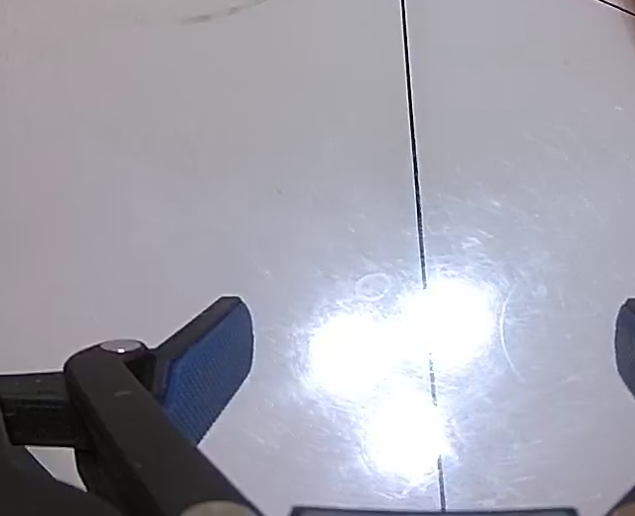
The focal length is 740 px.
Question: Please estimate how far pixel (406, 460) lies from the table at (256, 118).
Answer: 189 millimeters

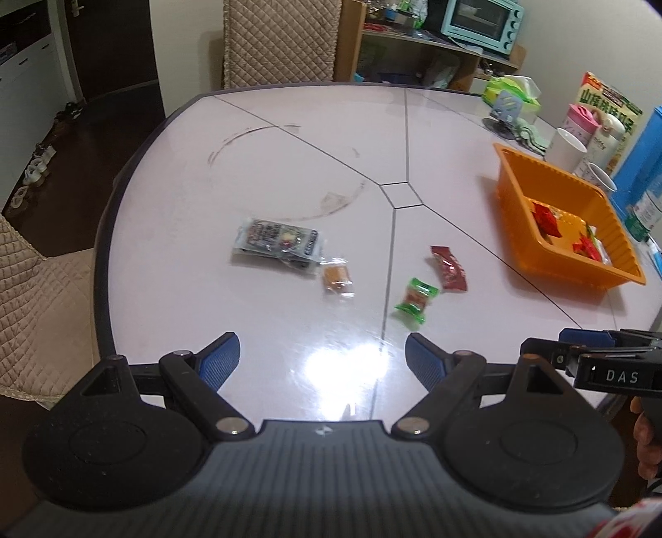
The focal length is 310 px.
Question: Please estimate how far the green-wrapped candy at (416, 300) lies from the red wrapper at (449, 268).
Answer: 63 millimeters

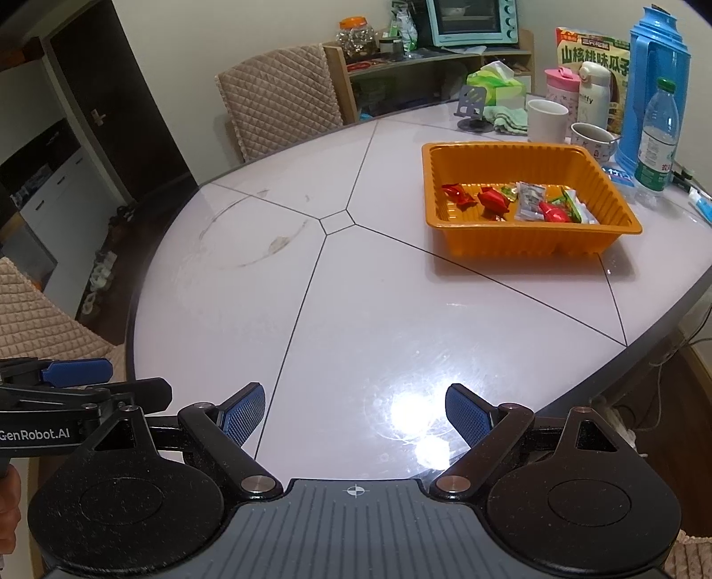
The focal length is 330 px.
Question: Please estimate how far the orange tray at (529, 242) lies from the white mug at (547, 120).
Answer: 326 millimeters

